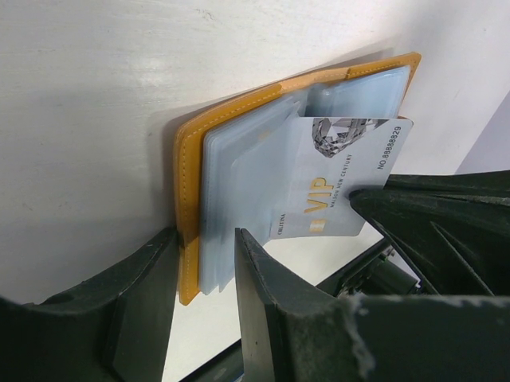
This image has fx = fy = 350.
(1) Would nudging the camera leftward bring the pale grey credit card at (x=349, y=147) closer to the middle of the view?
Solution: No.
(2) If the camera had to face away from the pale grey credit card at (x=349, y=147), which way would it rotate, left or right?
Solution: Left.
